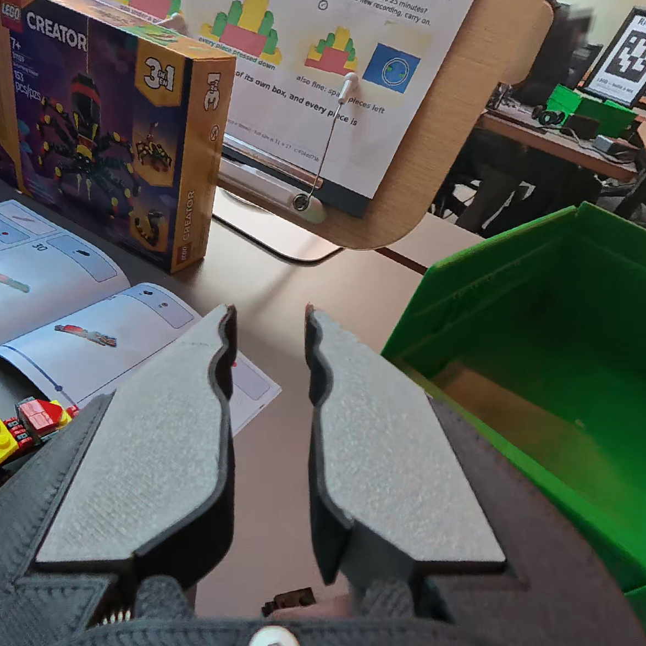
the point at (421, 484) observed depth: 76 mm
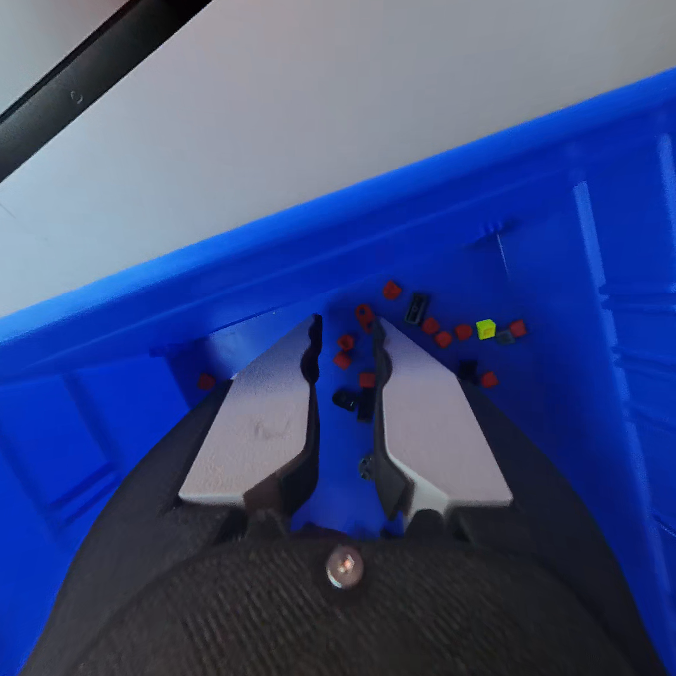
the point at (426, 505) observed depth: 64 mm
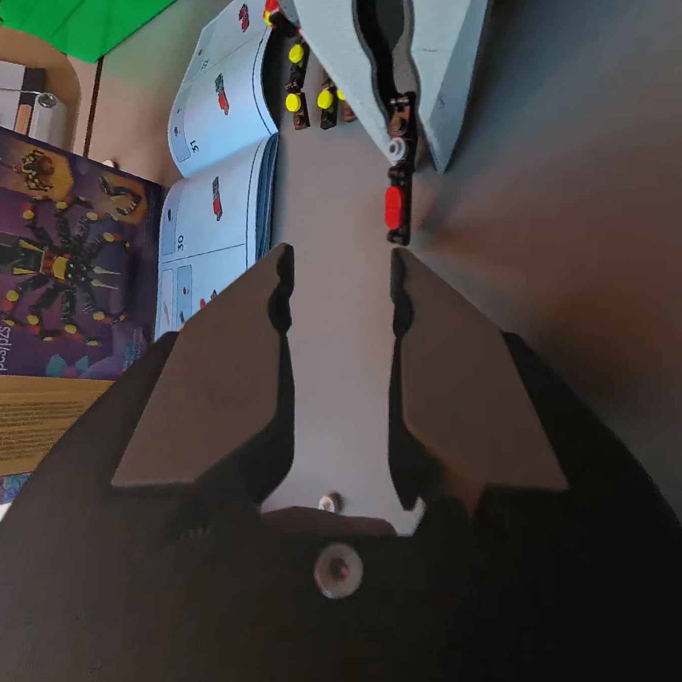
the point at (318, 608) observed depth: 52 mm
